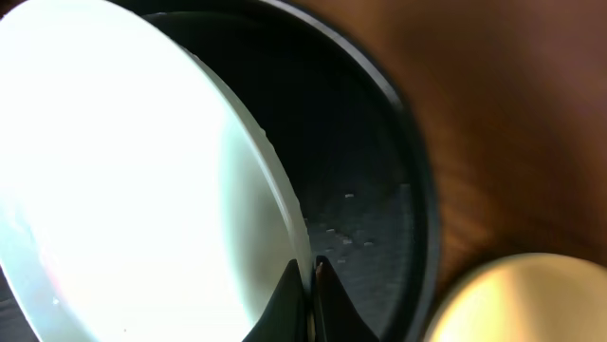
What is the distance between the camera and the surface at (363, 21)? Answer in inches.
Answer: 9.7 in
What is the distance between the camera and the surface at (466, 210)? Answer in inches.
Answer: 9.9 in
What is the distance between the camera and the surface at (513, 116)? Answer in inches.
Answer: 10.1 in
What is the distance between the camera and the surface at (513, 255)? Answer in inches.
Answer: 10.0 in
What is the distance between the camera and the surface at (38, 286)? Answer in inches.
Answer: 6.2 in
What is the distance between the camera and the surface at (263, 57)? Answer in inches.
Answer: 9.3 in
